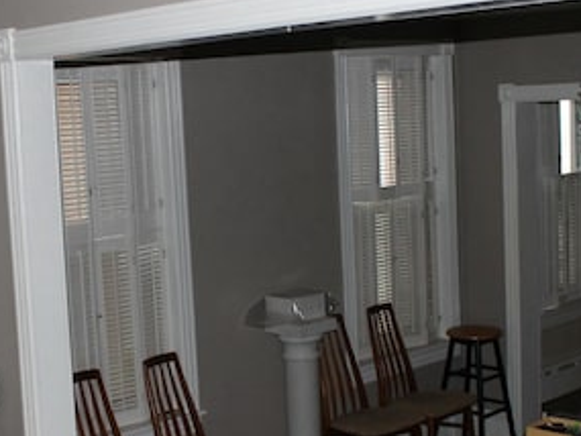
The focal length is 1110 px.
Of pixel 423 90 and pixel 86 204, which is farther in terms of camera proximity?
pixel 423 90

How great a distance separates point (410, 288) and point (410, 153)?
87cm

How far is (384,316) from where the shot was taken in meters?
6.93

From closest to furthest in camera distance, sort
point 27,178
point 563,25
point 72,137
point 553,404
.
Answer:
point 27,178 → point 72,137 → point 563,25 → point 553,404

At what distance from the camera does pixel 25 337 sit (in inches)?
157

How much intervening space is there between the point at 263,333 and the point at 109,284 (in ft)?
3.44

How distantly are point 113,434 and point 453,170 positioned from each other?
3.08 m

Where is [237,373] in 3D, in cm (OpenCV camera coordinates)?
(-30, 88, 621)

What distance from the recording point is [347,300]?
6840 millimetres

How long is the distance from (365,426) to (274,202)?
1367 mm

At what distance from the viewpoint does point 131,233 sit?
5.76 m

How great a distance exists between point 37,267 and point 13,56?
0.76 meters

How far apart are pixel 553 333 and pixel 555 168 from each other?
125 cm

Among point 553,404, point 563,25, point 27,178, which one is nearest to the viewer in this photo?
point 27,178

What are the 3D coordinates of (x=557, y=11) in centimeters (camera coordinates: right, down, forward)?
(152, -118, 659)

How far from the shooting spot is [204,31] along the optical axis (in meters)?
3.08

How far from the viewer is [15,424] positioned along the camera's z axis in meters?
4.13

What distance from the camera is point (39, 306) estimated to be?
13.0ft

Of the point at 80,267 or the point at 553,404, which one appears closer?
the point at 80,267

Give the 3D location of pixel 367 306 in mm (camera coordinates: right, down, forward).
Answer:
(479, 556, 6977)

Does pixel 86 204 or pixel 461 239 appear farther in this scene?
pixel 461 239

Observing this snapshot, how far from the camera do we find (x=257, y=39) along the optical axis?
6.05m

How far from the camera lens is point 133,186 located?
5767 millimetres
